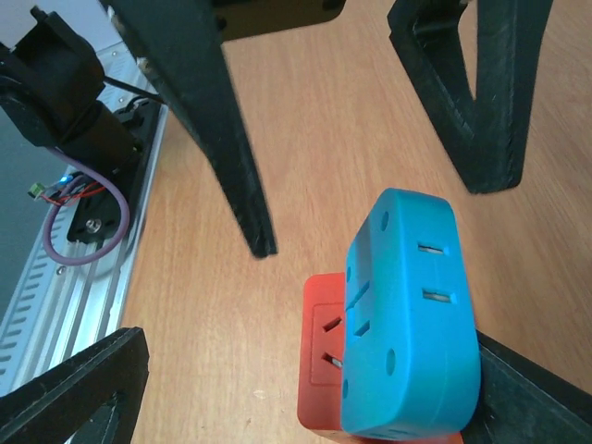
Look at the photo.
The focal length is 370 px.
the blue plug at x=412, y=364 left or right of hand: Right.
